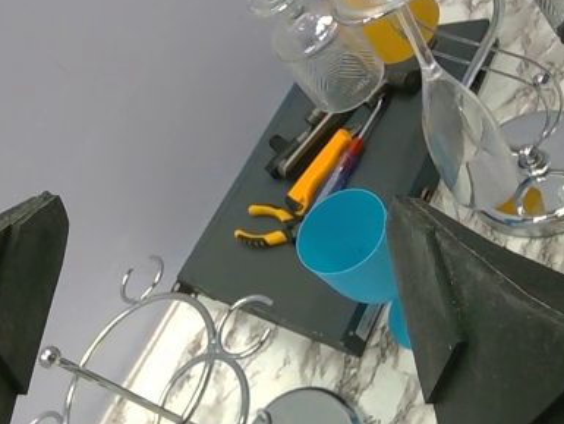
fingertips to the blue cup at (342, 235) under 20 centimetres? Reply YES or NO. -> NO
